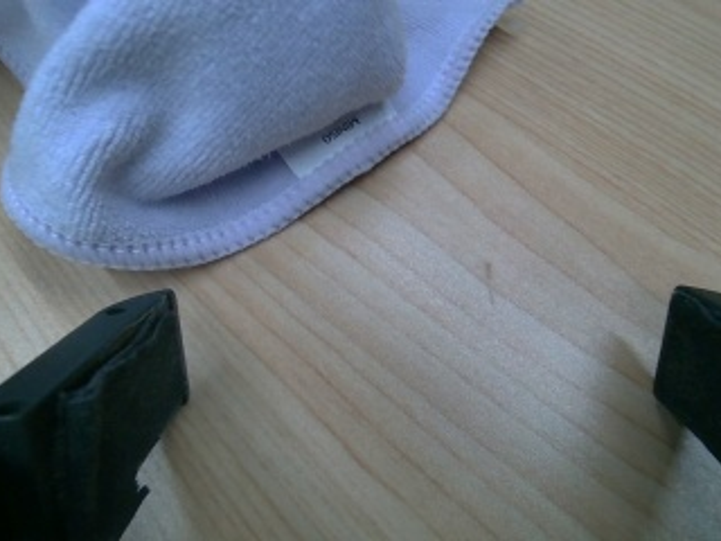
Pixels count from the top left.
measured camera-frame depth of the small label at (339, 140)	12 cm.
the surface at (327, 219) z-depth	12 cm.
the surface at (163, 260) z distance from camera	11 cm.
